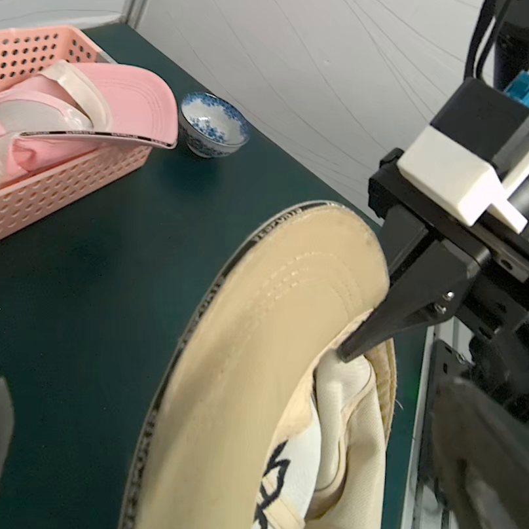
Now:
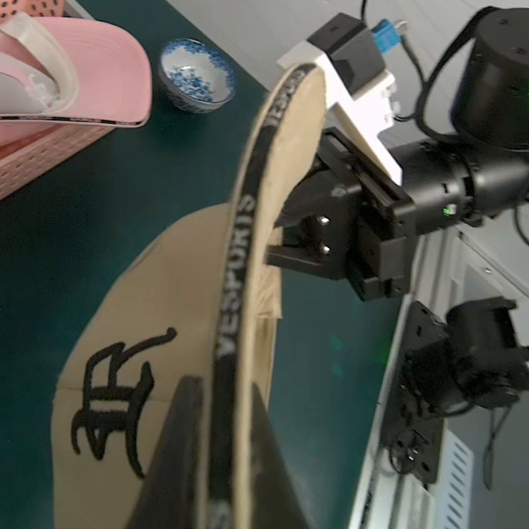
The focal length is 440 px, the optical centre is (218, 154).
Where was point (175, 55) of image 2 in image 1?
[192, 106]
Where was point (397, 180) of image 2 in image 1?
moved
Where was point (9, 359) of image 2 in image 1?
[43, 366]
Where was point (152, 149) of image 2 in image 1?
[171, 190]
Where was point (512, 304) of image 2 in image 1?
out of view
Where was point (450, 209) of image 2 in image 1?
moved
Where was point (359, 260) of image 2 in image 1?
moved
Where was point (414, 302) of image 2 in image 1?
[436, 339]
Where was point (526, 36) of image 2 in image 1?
moved
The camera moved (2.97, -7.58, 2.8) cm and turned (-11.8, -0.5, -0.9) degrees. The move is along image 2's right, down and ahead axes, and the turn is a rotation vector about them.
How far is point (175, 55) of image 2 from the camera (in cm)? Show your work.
Match in image 1: (192, 106)
Lens distortion: small, but non-square pixels can throw off triangulation
Depth ≈ 63.7 cm
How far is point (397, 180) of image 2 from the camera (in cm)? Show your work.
Match in image 1: it moved, so can't triangulate
Depth ≈ 25.4 cm
